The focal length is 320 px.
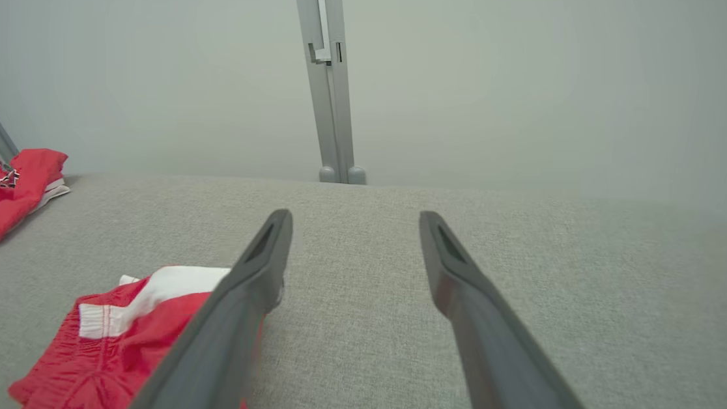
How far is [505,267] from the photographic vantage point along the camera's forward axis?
29.1cm

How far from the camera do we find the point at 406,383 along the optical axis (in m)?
0.212

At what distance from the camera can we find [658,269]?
0.948 feet

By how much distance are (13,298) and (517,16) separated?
0.761 metres

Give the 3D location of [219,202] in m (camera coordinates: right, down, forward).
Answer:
(-0.184, -0.003, 0.400)

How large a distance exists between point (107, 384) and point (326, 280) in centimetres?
16.2

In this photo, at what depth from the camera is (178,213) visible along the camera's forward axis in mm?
381

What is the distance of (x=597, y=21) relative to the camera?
51.7 cm

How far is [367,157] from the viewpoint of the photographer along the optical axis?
2.372 feet

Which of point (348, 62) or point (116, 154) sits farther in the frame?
point (116, 154)

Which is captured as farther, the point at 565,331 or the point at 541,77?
the point at 541,77

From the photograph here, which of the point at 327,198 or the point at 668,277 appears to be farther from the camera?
the point at 327,198

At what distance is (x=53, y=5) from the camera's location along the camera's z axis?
24.04 inches

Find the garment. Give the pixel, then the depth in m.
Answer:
[117, 344], 0.201 m

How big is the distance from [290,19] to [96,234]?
0.475m

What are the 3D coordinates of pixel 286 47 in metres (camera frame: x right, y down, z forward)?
(-0.150, -0.308, 0.605)

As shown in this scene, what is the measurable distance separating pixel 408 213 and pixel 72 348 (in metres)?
0.307

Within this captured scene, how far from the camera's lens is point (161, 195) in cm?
42.5
